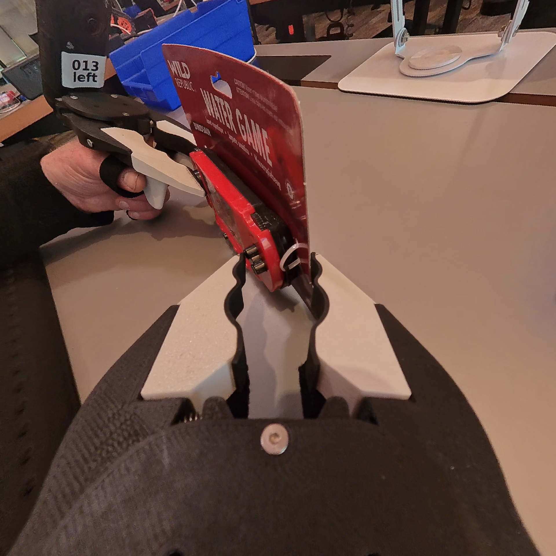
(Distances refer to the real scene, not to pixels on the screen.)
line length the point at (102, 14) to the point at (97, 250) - 241 millimetres
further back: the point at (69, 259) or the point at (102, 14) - the point at (69, 259)
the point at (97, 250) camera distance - 317 millimetres
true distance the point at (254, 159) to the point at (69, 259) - 338 millimetres
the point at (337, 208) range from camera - 239 millimetres
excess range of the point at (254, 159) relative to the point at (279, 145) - 34 millimetres
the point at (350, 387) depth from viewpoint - 64 millimetres
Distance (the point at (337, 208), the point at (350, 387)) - 206 millimetres
